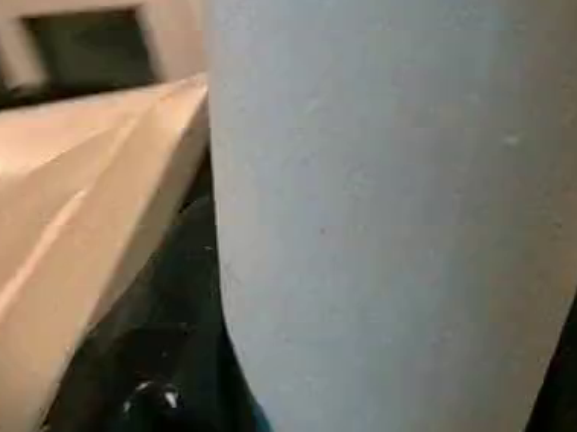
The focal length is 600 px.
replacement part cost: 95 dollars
Please tell me the depth of the spot at pixel (x=440, y=117) as seen from the camera. Answer: About 48 millimeters.
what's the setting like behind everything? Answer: blurry, pale, looks like indoors
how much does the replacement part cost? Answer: the replacement part costs 95 dollars.
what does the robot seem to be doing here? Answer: it's right up close to something, but the exact task isn't clear.
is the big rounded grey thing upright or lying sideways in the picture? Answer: upright
Does the gap between the lens and pixel (x=347, y=411) exceed 28 millimeters? Return a boolean. Answer: true
